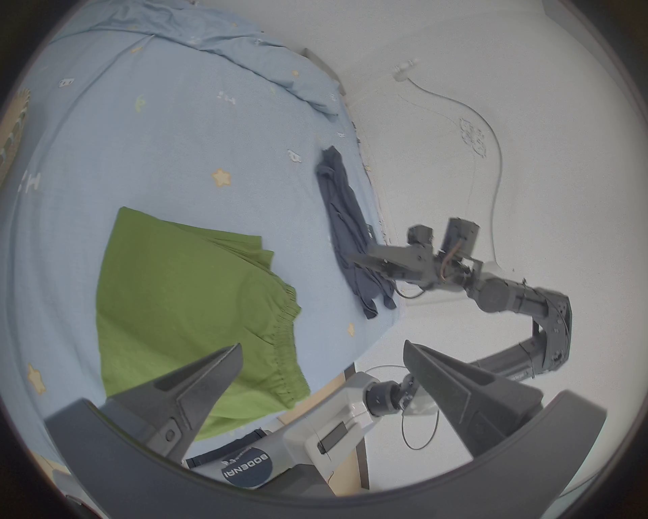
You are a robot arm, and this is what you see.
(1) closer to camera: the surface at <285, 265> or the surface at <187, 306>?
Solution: the surface at <187, 306>
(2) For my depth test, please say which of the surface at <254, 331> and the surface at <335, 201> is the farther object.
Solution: the surface at <335, 201>
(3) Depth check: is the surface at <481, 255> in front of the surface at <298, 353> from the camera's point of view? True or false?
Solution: false
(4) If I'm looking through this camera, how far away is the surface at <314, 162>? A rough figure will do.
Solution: 49 centimeters
